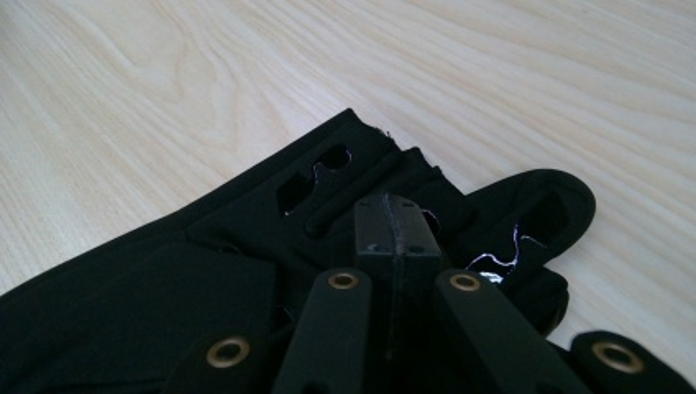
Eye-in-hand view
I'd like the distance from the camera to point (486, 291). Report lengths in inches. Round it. 3
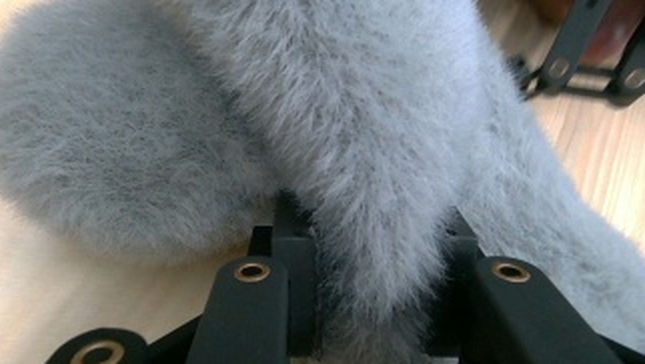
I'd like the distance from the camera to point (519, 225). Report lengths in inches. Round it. 4
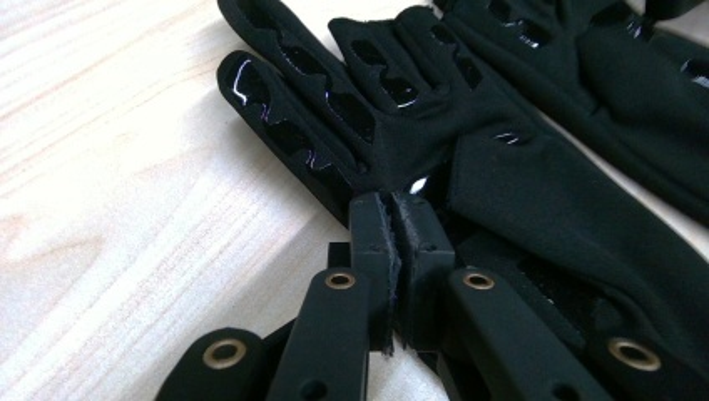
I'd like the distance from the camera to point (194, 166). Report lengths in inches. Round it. 5
